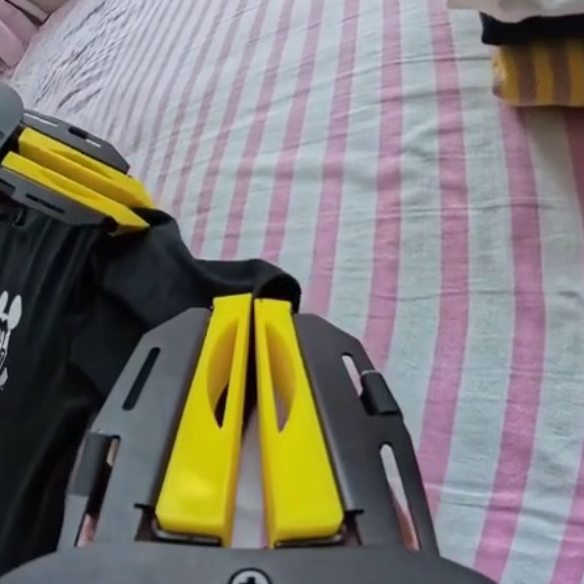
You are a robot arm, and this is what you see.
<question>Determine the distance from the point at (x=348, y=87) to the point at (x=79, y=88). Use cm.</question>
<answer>around 69.2cm</answer>
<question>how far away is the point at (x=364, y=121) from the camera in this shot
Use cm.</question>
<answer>around 25.6cm</answer>
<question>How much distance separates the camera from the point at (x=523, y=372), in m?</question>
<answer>around 0.163m</answer>
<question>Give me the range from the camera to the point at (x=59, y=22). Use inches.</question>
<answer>around 46.5in</answer>
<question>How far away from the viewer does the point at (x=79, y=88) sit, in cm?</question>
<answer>around 64.7cm</answer>
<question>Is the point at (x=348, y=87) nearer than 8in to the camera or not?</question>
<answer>no</answer>
